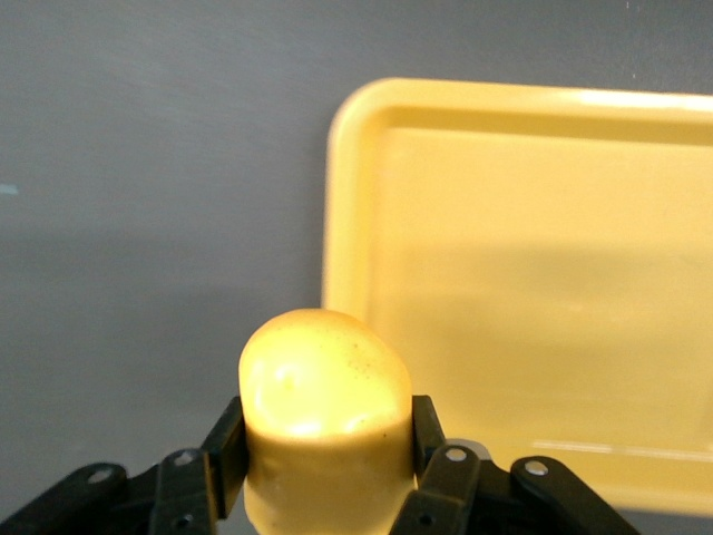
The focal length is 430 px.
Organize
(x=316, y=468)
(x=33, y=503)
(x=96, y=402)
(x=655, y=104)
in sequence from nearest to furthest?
(x=33, y=503), (x=316, y=468), (x=655, y=104), (x=96, y=402)

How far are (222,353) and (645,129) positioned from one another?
0.306 meters

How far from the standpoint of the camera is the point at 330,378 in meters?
0.130

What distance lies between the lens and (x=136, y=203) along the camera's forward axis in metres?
0.288

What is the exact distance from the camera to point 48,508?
0.309ft

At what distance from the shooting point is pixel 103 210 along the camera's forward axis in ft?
0.953

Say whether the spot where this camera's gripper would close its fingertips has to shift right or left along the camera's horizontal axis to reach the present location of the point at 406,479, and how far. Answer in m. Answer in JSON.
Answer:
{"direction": "right", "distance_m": 0.025}

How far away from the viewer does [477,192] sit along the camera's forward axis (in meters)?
0.270

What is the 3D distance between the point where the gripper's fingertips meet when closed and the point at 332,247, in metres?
0.122

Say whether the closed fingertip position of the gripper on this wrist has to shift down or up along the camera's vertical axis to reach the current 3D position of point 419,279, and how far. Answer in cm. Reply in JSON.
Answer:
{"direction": "up", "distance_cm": 5.8}

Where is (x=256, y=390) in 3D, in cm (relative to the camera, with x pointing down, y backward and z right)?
(3.7, -13.5, -3.2)

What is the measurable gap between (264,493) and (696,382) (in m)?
0.304

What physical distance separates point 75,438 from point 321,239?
0.840ft

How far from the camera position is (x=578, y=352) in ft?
0.957

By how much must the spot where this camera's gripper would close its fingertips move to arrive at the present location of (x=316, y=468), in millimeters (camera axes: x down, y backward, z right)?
(-5, 38, -2)

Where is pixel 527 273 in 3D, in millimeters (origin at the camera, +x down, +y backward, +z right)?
(1, -281, 109)

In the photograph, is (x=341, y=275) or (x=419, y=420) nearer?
(x=419, y=420)

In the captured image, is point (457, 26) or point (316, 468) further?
point (457, 26)

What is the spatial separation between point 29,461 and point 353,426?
14.18 inches

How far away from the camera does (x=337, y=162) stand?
247 millimetres

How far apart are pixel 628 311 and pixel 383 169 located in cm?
18.6

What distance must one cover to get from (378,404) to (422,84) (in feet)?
0.594

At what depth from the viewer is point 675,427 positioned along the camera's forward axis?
0.986 feet

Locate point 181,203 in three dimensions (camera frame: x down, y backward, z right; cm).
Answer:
(-4.6, -28.6, -11.9)

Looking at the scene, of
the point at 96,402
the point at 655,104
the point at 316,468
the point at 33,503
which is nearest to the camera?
the point at 33,503

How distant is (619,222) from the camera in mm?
270

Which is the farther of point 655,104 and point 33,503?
point 655,104
